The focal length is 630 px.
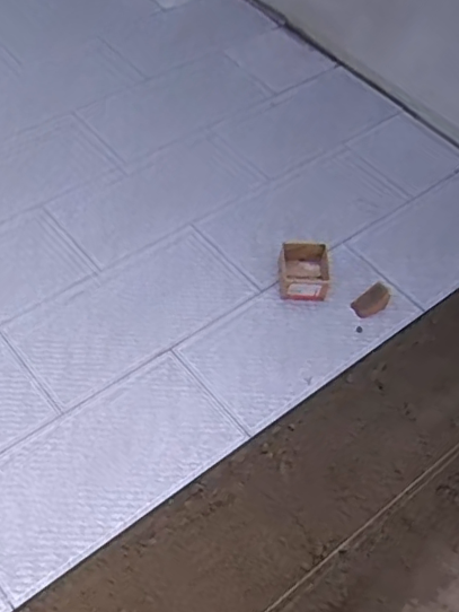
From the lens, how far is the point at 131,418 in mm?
1404

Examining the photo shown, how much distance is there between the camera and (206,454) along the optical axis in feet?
4.452

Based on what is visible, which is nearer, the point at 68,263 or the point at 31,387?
the point at 31,387

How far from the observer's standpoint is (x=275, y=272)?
173.7 cm

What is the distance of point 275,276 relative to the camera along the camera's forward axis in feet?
5.665

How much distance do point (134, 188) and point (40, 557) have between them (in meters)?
1.138

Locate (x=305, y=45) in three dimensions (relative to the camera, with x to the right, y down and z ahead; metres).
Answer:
(0.277, -0.950, 2.489)

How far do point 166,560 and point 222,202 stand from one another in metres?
1.072

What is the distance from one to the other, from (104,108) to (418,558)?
1.627 meters

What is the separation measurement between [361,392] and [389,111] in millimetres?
1172

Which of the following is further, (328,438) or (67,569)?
(328,438)

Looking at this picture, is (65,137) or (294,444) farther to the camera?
(65,137)

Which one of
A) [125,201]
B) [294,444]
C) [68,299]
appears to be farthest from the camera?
[125,201]

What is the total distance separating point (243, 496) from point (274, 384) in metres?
0.299

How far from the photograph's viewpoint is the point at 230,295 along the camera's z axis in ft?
5.457

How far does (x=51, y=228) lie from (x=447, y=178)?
1247mm

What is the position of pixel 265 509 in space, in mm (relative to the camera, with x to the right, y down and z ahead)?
(78, 435, 1298)

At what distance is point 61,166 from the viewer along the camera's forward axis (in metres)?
2.006

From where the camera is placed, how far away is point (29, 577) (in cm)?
116.2

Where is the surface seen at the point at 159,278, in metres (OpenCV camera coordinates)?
(-0.189, -0.070, 1.710)

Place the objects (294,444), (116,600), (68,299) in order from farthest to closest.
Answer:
(68,299), (294,444), (116,600)

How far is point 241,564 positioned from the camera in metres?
1.219

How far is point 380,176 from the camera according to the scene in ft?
6.936
